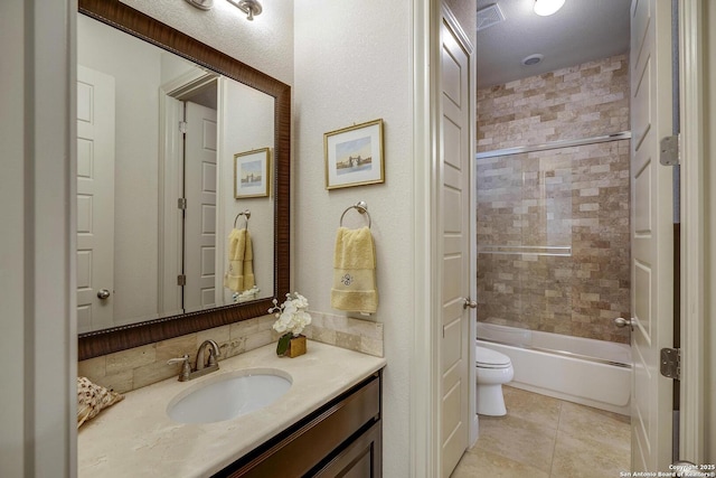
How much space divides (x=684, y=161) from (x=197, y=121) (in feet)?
5.33

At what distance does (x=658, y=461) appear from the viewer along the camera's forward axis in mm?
979

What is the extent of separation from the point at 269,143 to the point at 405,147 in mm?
669

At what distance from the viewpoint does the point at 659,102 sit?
0.98 meters

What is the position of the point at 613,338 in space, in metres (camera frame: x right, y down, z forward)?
(2.21, 0.86, 2.74)

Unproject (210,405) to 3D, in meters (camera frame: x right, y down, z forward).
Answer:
(-0.54, 0.61, 1.16)

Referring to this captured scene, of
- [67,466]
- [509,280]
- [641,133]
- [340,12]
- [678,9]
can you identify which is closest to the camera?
[67,466]

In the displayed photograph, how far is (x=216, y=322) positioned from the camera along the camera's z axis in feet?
4.33

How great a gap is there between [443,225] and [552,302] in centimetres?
224

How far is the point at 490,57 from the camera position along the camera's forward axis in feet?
9.05

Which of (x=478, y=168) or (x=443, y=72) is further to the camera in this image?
(x=478, y=168)

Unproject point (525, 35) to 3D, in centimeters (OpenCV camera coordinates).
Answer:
(128, -156, 242)

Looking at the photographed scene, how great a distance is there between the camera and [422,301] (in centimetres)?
129

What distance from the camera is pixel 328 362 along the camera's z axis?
1.33 meters

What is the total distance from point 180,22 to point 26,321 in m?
1.31

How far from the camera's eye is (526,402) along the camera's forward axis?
2.44 meters

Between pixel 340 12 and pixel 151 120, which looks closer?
pixel 151 120

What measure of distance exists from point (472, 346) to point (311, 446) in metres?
1.26

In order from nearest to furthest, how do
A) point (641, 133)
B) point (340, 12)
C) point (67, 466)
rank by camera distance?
point (67, 466) → point (641, 133) → point (340, 12)

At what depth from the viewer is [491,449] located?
1.90 metres

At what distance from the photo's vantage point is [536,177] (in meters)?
3.09

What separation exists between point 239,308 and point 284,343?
0.25 metres

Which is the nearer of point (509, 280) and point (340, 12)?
point (340, 12)
